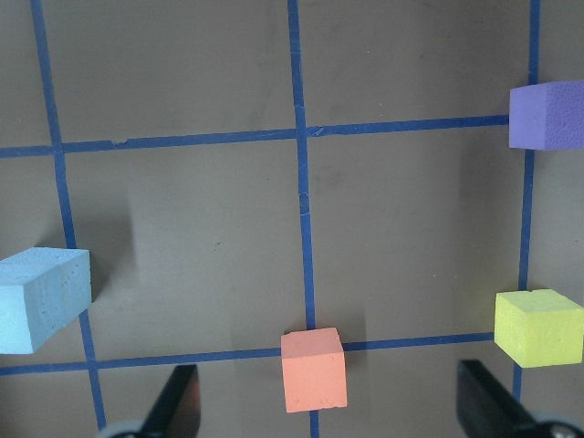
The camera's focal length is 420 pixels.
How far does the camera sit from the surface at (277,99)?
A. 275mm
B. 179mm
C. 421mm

C. 421mm

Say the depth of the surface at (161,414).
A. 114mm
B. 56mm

A. 114mm

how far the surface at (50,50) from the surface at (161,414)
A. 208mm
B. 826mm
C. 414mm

C. 414mm

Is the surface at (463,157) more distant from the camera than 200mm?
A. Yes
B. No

A. Yes

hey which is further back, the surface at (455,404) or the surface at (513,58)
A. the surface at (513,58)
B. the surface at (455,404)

B. the surface at (455,404)

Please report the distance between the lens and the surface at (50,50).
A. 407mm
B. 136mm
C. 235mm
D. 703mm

A. 407mm

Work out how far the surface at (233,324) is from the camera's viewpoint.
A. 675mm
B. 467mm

B. 467mm

